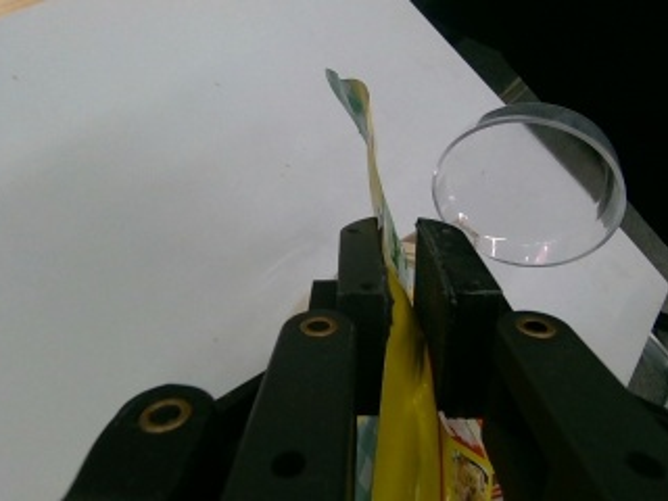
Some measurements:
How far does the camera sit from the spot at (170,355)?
0.261 metres
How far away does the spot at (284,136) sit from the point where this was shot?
0.333 metres
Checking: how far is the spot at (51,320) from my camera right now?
0.246 metres
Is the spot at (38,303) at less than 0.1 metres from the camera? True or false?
False
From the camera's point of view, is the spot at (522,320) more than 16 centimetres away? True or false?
False
